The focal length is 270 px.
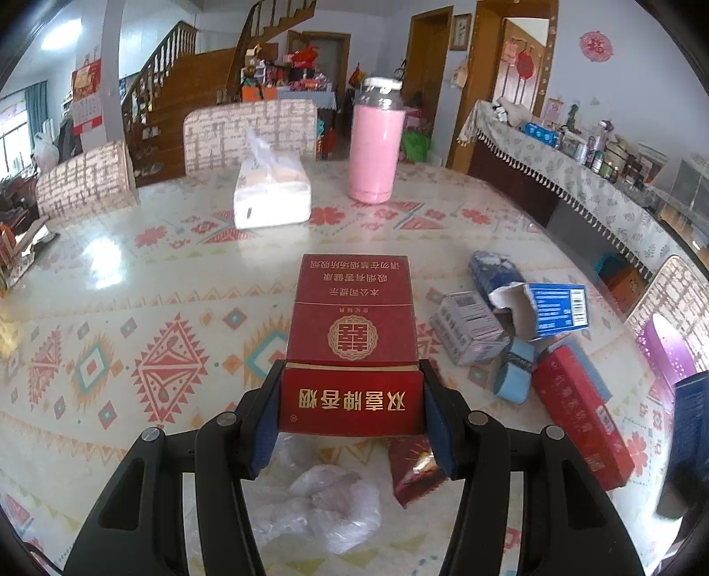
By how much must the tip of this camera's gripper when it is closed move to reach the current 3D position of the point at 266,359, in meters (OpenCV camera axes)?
(-0.065, 0.014, 0.063)

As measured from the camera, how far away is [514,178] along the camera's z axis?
1.184m

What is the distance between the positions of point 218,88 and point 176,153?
3.027 ft

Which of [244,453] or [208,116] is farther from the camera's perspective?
[208,116]

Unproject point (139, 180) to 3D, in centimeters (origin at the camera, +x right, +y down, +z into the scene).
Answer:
(-222.6, -119.1, 200.1)

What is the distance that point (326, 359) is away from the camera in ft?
0.351

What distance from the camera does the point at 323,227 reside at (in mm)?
329

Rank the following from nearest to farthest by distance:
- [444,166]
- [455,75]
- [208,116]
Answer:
[208,116]
[455,75]
[444,166]

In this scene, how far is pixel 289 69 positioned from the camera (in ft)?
7.024

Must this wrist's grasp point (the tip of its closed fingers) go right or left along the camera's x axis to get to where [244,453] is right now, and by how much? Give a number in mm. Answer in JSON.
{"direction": "left", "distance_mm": 31}

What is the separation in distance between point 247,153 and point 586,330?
880mm

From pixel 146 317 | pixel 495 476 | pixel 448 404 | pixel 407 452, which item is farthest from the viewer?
pixel 146 317

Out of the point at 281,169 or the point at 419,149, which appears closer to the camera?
the point at 281,169

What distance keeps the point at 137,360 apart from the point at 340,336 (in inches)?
7.46

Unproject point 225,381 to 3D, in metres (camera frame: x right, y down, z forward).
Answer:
(-0.092, 0.063, 0.175)

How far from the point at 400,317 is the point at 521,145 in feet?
4.800

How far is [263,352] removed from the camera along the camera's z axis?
7.77 inches

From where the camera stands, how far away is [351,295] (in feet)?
0.411

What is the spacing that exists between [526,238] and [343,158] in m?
2.822

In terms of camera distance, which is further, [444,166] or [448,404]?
[444,166]

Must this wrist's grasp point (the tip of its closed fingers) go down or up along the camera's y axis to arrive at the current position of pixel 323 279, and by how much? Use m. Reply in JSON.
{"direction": "up", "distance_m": 0.042}

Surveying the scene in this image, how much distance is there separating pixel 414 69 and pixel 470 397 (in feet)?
12.802

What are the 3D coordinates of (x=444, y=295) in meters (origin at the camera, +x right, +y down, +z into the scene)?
(0.091, 0.000, 0.261)

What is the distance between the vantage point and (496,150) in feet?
3.983

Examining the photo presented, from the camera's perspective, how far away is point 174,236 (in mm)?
297

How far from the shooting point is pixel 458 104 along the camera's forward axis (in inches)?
80.45

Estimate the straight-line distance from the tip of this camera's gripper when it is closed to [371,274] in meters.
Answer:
0.046
